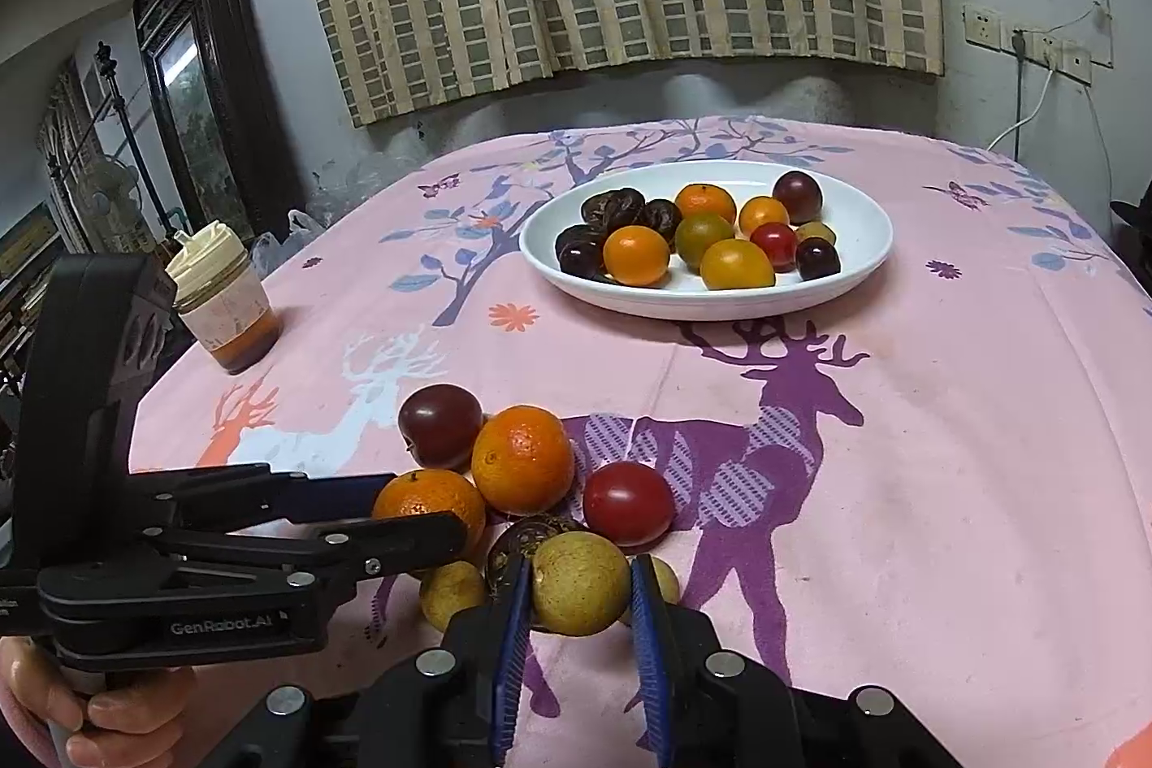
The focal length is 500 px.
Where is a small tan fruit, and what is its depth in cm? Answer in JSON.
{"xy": [579, 583], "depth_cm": 10.9}
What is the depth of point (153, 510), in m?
0.126
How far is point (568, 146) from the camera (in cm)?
57.8
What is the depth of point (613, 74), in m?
0.890
